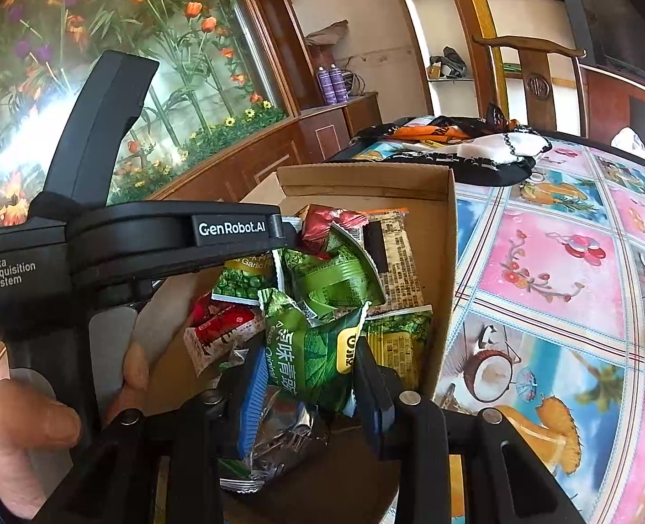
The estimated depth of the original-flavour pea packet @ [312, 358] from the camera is 4.1 inches.
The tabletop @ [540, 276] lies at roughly 6.4 inches from the camera.
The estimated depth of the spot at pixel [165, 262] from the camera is 2.6 inches.
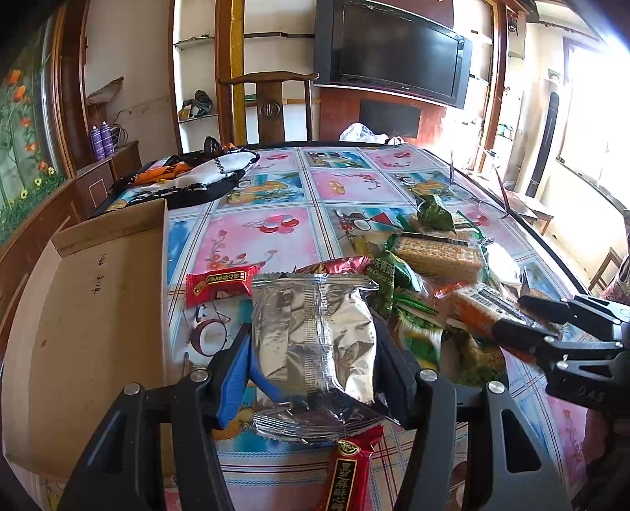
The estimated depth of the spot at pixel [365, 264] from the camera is 7.5 inches.
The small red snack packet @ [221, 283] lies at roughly 7.4 inches from the camera.
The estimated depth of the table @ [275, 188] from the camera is 14.3 inches.
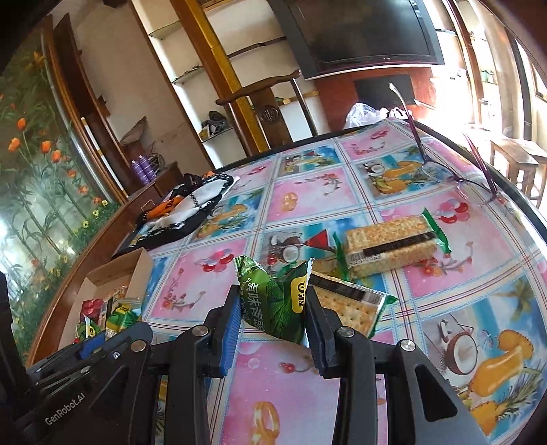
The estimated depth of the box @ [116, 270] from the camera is 12.8 inches.
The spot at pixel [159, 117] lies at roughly 53.1 inches from the camera.
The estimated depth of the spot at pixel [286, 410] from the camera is 4.4 inches.
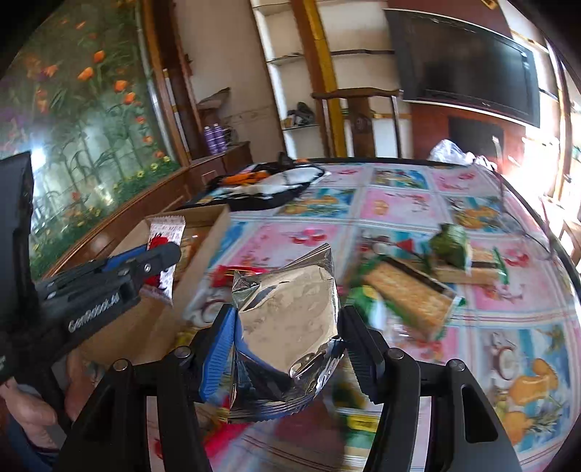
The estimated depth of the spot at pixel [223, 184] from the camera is 22.0 inches.
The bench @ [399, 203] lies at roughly 13.3 inches from the camera.
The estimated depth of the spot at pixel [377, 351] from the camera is 2.9 inches.
